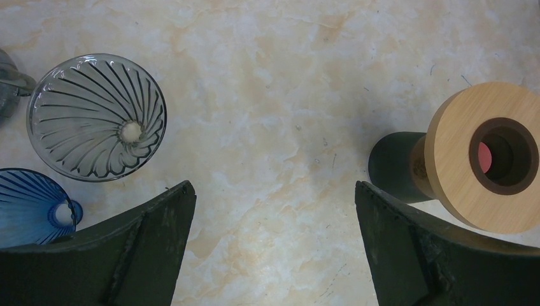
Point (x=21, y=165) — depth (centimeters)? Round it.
Roughly 29cm.
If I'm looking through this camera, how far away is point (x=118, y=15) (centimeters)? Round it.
32cm or so.
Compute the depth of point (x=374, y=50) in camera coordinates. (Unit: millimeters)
The depth is 365mm.
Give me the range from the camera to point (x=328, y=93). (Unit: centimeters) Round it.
Its depth is about 35cm.
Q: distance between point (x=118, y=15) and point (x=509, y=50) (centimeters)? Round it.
Roughly 53cm in a straight line.
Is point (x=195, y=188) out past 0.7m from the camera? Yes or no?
no
